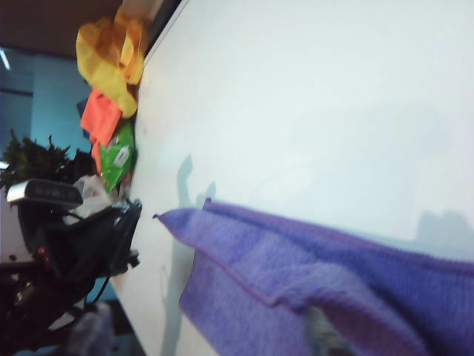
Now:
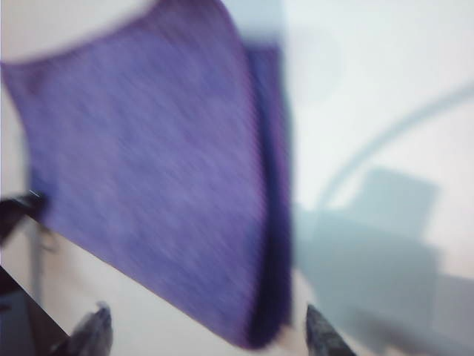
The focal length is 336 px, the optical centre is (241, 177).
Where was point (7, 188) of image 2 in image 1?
[156, 261]
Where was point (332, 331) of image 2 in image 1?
on the gripper
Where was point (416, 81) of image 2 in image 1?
out of view
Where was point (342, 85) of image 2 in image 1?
out of view
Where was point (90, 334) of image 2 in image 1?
on the gripper
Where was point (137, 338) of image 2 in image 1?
out of view
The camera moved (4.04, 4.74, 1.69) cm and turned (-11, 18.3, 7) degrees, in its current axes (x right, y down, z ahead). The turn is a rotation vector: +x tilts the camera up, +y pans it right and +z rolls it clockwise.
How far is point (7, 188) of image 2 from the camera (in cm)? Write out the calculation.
Match in image 1: (156, 261)
Lens distortion: small
Corrected for the turn = (156, 261) rotated by (11, -18.3, -7) degrees = (41, 219)
Disparity in x = 41 - 7 = 34 px
Pixels from centre = 41 - 241 = -200 px
Depth = (focal length × move right - pixels from centre × move ahead) / disparity = (336 × 4.04 - (-200) × 1.69) / 34 = (1357.44 - (-338)) / 34 = 1695.44 / 34 = 49.9 cm
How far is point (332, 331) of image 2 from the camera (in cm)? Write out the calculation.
Match in image 1: it moves with the camera, so can't triangulate
Estimated depth ≈ 8.4 cm
